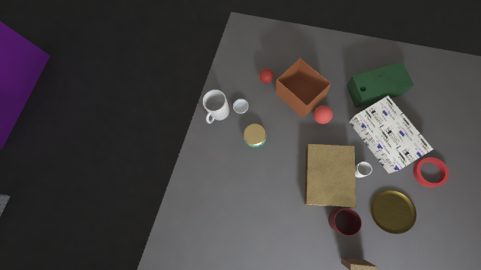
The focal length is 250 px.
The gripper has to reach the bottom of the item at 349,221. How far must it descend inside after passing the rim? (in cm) 8.6
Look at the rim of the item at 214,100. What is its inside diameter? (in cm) 7.8
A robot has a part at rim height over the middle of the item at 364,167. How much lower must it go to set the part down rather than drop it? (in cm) 5.3
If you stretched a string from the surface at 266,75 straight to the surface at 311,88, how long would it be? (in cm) 18.4
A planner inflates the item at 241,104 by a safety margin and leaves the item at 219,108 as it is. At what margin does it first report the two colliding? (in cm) 1.7
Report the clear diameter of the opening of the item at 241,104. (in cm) 5.5
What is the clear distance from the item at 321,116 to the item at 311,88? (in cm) 1.4
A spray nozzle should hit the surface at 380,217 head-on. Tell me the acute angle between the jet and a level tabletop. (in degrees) 89
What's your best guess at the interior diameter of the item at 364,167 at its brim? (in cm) 4.3
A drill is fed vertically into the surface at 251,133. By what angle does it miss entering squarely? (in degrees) 0
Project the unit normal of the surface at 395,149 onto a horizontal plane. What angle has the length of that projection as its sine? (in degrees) 0
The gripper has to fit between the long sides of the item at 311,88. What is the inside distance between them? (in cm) 11.1
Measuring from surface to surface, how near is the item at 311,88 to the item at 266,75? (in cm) 4.2
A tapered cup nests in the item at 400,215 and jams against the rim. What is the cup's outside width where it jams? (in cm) 13.9
